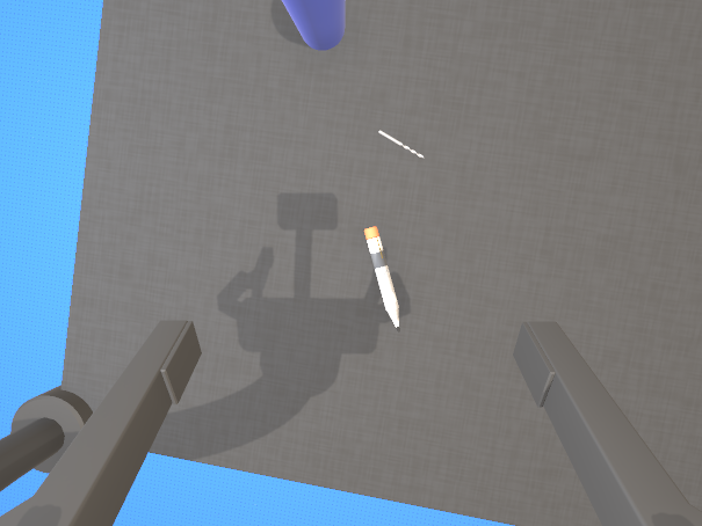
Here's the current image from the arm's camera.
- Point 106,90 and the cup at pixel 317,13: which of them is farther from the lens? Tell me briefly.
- That's point 106,90.
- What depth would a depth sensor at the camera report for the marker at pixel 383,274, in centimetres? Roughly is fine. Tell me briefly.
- The camera is 40 centimeters from the marker at pixel 383,274.
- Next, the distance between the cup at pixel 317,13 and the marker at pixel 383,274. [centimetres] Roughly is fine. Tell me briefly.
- Approximately 24 centimeters.
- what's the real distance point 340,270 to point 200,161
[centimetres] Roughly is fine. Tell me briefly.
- Looks like 19 centimeters.
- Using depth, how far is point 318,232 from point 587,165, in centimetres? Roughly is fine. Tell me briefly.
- Roughly 28 centimeters in a straight line.
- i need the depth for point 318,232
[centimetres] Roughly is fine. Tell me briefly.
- Depth: 42 centimeters.
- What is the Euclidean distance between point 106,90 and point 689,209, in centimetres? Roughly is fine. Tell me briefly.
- roughly 62 centimeters
